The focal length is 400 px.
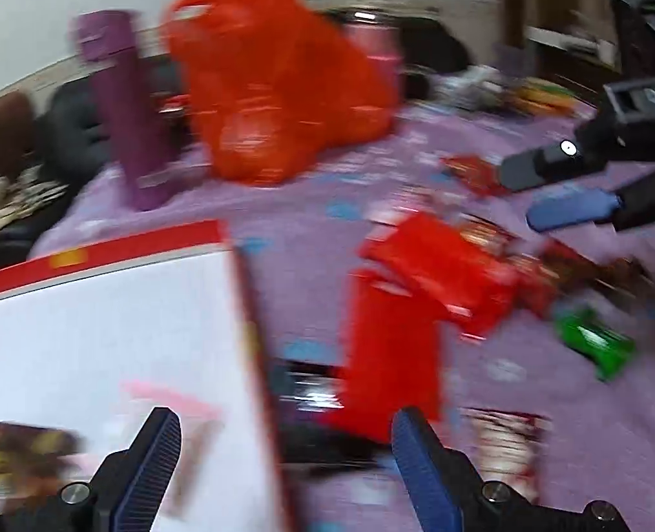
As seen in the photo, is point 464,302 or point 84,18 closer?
point 464,302

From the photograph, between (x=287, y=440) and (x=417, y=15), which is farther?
(x=417, y=15)

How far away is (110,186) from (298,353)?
37.0cm

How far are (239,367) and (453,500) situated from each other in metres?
0.161

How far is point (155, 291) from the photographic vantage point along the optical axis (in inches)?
10.55

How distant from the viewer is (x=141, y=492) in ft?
0.237

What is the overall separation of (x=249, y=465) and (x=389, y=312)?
108mm

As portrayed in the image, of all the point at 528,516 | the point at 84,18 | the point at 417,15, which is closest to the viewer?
the point at 528,516

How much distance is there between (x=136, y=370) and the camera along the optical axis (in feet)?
0.686

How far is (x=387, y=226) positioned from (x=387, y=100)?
0.236 meters

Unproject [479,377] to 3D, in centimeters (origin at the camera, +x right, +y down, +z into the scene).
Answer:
(8.5, 5.9, 20.2)

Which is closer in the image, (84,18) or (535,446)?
(535,446)

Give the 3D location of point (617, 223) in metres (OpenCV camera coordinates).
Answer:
(0.183, -0.032, 0.202)

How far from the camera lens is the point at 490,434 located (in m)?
0.165

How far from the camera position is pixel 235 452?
0.550ft

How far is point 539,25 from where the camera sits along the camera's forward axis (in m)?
1.252

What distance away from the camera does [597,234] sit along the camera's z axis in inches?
12.18

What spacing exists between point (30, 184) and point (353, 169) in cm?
136.2

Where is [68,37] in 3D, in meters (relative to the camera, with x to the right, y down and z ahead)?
(-1.120, -1.090, 1.313)

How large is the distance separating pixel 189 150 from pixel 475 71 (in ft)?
1.679

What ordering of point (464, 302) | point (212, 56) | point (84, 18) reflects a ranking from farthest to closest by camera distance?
point (212, 56) > point (84, 18) > point (464, 302)

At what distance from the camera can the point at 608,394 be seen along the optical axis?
17.9cm

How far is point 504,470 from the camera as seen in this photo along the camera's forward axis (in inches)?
5.41
